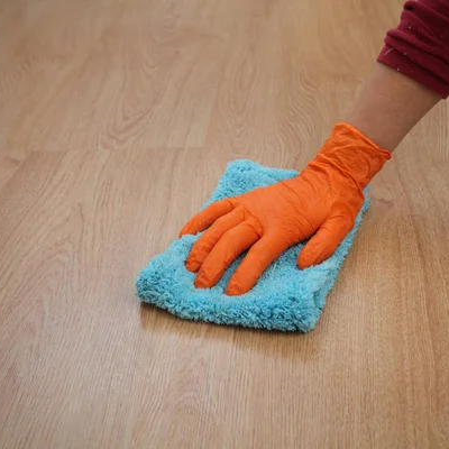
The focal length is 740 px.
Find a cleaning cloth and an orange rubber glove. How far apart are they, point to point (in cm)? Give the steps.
Cleaning cloth: pixel (273, 287), depth ≈ 60.1 cm
Orange rubber glove: pixel (286, 213), depth ≈ 64.3 cm
Gap in the image plane ≈ 6.2 cm
Depth gap = 64.3 − 60.1 = 4.2 cm
Straight-line distance = √(gap in the image plane² + depth gap²) = √(6.2² + 4.2²) = 7.5 cm
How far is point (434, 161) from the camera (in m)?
0.766
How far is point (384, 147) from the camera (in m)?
0.676
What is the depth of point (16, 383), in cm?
56.8
